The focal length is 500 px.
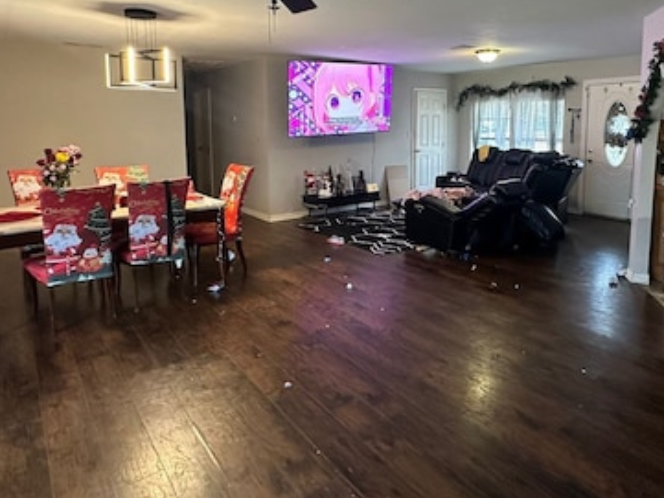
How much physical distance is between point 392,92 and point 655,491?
694 centimetres

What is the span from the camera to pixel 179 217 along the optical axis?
4.03 m

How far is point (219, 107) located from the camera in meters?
8.21

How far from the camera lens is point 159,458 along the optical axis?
2350 mm

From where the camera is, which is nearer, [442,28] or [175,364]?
[175,364]

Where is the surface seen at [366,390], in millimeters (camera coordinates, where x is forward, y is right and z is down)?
(2777, 205, 728)

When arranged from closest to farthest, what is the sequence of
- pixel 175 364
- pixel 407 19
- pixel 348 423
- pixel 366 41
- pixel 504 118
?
pixel 348 423, pixel 175 364, pixel 407 19, pixel 366 41, pixel 504 118

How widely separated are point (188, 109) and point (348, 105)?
3.42 m

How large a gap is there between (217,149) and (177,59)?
2011mm

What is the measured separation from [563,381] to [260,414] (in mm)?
1626

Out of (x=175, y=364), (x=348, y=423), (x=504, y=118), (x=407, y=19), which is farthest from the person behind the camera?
(x=504, y=118)

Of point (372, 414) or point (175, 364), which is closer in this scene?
point (372, 414)

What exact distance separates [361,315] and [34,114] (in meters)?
4.61

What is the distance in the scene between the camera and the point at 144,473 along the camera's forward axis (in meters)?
2.27

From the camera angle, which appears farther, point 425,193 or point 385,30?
point 425,193

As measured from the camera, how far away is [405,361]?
10.1ft

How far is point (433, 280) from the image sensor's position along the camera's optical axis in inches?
177

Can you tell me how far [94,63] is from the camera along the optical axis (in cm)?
603

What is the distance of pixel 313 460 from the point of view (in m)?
2.28

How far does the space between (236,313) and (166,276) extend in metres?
1.30

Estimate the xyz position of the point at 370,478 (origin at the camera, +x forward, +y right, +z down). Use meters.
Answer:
(2.16, 0.17, 0.90)

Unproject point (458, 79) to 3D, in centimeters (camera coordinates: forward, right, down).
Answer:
(875, 240, -318)

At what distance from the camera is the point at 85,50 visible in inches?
234
